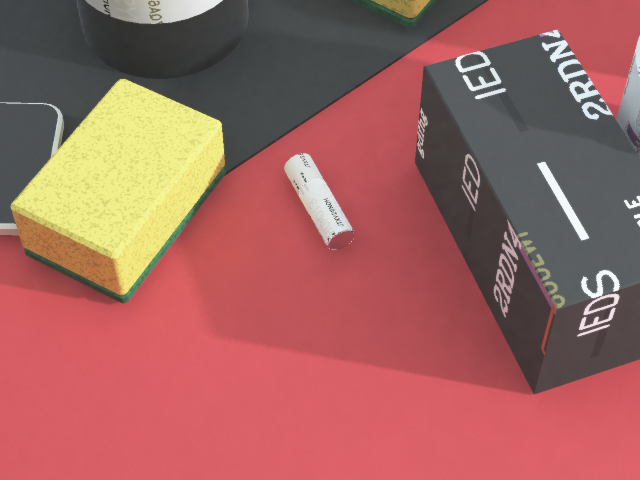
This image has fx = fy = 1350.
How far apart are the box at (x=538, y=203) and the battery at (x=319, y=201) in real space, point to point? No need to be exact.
About 115 millimetres.

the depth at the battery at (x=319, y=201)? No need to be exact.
About 631 millimetres.

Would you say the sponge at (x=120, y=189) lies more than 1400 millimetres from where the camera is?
No.

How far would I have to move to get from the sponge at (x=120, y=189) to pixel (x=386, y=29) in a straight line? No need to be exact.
About 187 millimetres.

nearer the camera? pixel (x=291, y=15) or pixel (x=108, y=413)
Pixel (x=108, y=413).

